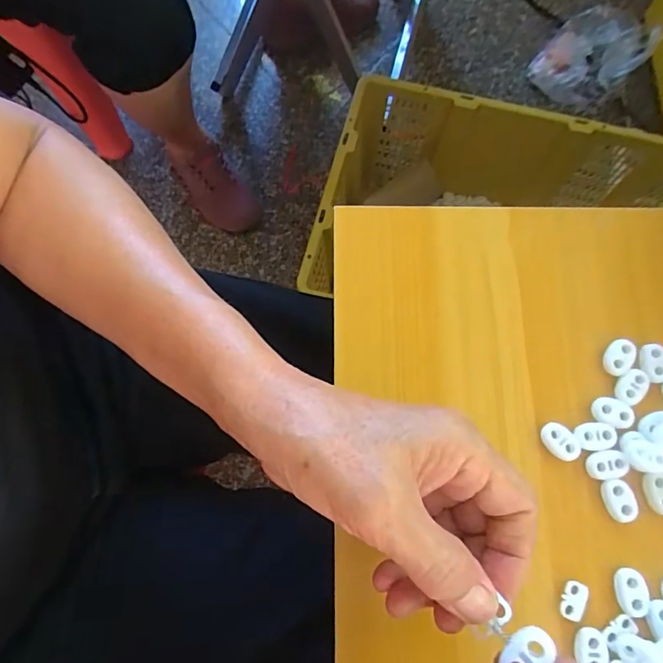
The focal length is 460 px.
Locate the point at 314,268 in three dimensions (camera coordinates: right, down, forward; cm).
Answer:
(-2.3, -8.4, 62.1)

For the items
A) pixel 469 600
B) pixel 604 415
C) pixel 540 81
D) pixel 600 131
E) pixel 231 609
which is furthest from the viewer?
pixel 540 81

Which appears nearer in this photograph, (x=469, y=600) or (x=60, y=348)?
(x=469, y=600)

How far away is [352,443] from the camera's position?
175 millimetres

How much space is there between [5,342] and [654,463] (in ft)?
1.248

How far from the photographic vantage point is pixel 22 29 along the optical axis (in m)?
0.578

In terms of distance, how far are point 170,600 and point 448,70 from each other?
102.8 cm

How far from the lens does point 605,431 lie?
25.5 centimetres

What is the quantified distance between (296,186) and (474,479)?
0.783 metres

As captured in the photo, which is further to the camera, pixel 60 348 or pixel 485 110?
pixel 485 110

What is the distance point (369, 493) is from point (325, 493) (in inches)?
0.67

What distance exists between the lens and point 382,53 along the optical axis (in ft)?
3.102

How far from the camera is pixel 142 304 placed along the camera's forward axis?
8.67 inches

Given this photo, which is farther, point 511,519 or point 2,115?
point 2,115

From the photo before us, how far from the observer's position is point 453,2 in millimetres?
980

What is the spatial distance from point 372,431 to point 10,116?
0.252 m

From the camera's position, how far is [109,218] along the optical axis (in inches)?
9.63

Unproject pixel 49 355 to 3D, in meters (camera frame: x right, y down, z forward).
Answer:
(-0.195, 0.017, 0.313)

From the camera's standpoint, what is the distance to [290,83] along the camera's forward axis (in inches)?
37.46

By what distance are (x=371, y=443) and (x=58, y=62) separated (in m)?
0.698

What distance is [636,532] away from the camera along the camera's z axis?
0.246m

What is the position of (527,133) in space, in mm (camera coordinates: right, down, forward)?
(286, -289, 679)

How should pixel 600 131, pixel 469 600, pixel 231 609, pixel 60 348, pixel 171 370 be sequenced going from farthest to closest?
pixel 600 131
pixel 231 609
pixel 60 348
pixel 171 370
pixel 469 600
